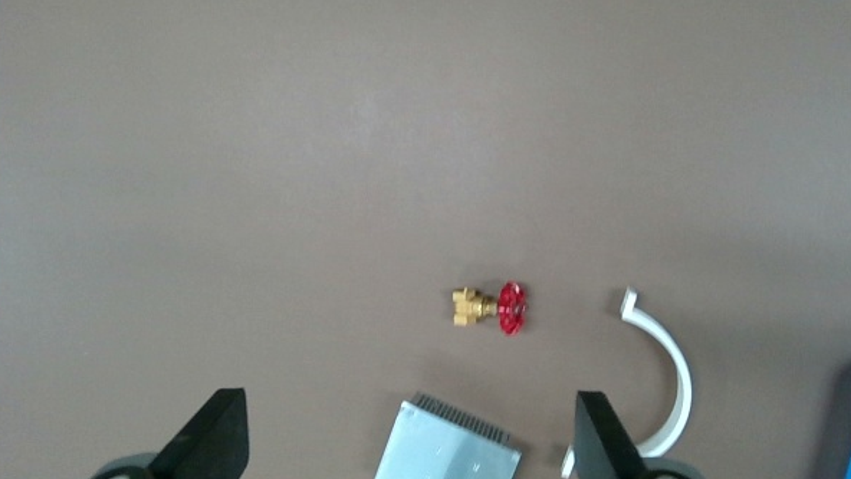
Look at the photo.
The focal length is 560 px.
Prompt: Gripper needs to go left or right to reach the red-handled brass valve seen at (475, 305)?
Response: Right.

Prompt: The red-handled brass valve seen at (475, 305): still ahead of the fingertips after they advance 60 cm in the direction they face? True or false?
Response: False.

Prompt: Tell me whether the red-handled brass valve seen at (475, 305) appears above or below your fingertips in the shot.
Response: Above.

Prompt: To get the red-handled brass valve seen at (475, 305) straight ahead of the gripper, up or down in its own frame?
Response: Down.

